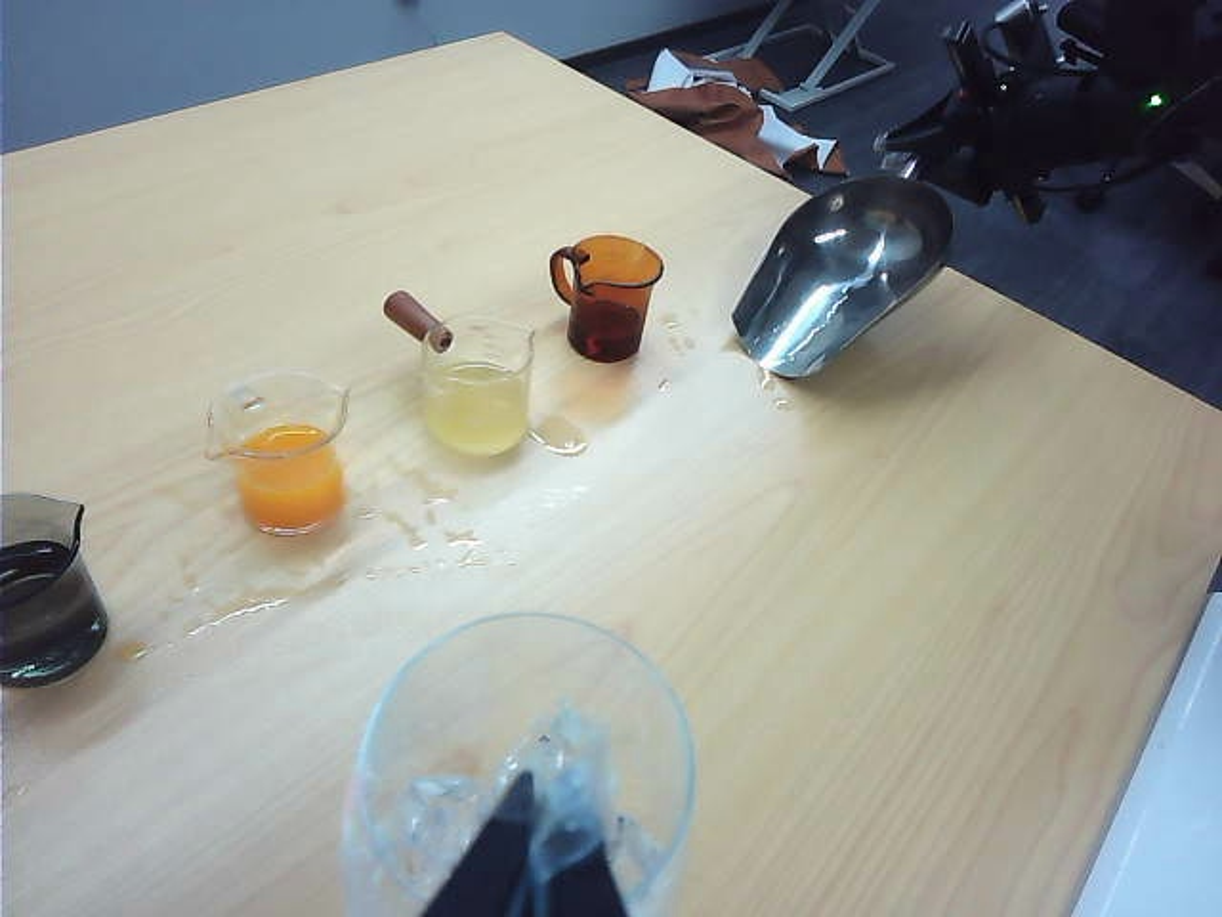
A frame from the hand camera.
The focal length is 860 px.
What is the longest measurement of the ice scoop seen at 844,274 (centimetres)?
approximately 17.2 centimetres
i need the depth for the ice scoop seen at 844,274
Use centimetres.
approximately 60.2 centimetres
